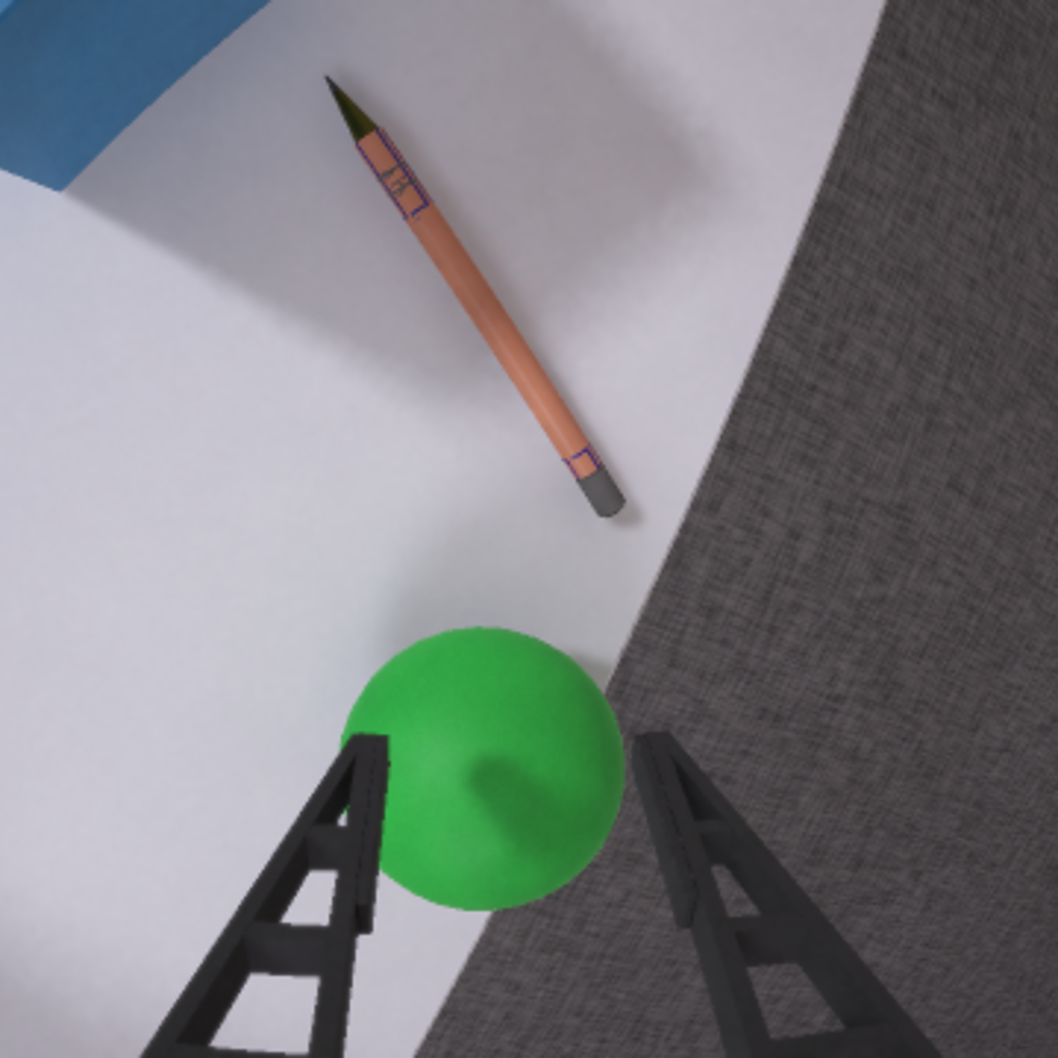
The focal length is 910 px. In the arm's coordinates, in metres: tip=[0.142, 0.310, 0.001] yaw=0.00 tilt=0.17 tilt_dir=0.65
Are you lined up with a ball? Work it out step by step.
Ball: at (492, 768)
Where the gripper would land: (473, 656)
Error right in the image ~ 0.000 m
Error up in the image ~ -0.016 m
Image right, in the arm's axes = (cos(yaw), sin(yaw)) = (cos(0.00), sin(0.00)) = (1.000, 0.000)
Image up, in the arm's axes = (-sin(yaw), cos(yaw)) = (0.000, 1.000)
Move = error right * image right + error up * image up = 0.000 * (1.000, 0.000) + (-0.016) * (0.000, 1.000) = (0.000, -0.016) m
Target = tip + move = (0.142, 0.310) + (0.000, -0.016) = (0.142, 0.294) m
Length of the move = sqrt(0.000**2 + (-0.016)**2) = 0.016 m
Lined up (within 0.02 m)? 0.016 < 0.02, so yes
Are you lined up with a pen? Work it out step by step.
Pen: at (480, 307)
Where the gripper would land: (473, 656)
Error right in the image ~ 0.006 m
Error up in the image ~ 0.072 m
Image right, in the arm's axes = (cos(yaw), sin(yaw)) = (cos(0.00), sin(0.00)) = (1.000, 0.000)
Image up, in the arm's axes = (-sin(yaw), cos(yaw)) = (0.000, 1.000)
Move = error right * image right + error up * image up = 0.006 * (1.000, 0.000) + 0.072 * (0.000, 1.000) = (0.006, 0.072) m
Target = tip + move = (0.142, 0.310) + (0.006, 0.072) = (0.148, 0.382) m
Length of the move = sqrt(0.006**2 + 0.072**2) = 0.072 m
Lined up (within 0.02 m)? 0.072 >= 0.02, so no
